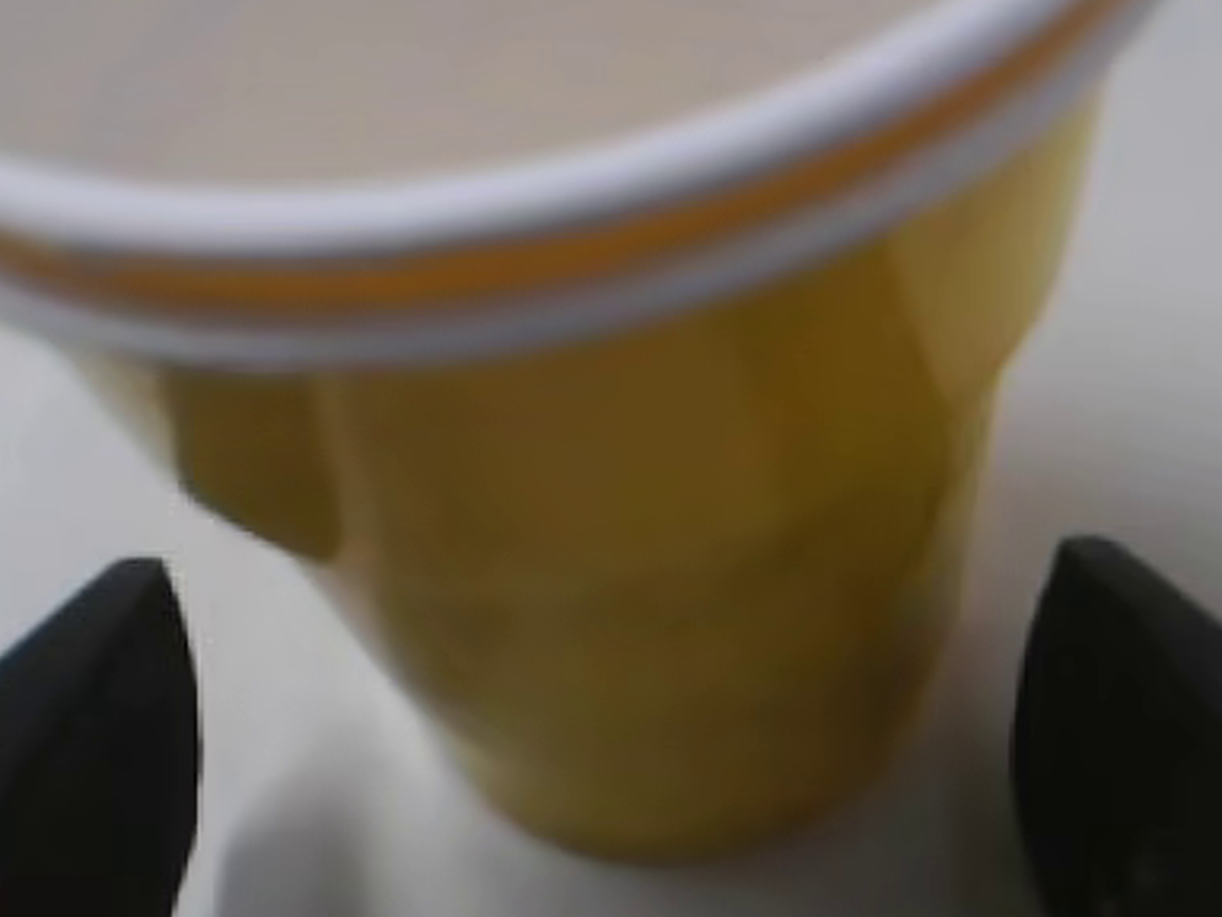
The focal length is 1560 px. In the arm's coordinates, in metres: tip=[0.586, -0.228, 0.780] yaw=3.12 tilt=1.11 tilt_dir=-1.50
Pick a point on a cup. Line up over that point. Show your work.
Cup: at (510, 90)
Spot straight below the gripper: (623, 717)
Error right in the image ≈ 0.000 m
Error up in the image ≈ 0.024 m
Image right, in the arm's axes = (cos(yaw), sin(yaw)) = (cos(3.12), sin(3.12)) = (-1.000, 0.022)
Image up, in the arm's axes = (-sin(yaw), cos(yaw)) = (-0.022, -1.000)
Move = error right × image right + error up × image up = 0.000 × (-1.000, 0.022) + 0.024 × (-0.022, -1.000) = (-0.001, -0.024) m
Goal = tip + move = (0.586, -0.228) + (-0.001, -0.024) = (0.585, -0.252) m
Length of the move = √((-0.001)² + (-0.024)²) = 0.024 m
Lined up before the move (within 0.02 m)? 0.024 ≥ 0.02, so no
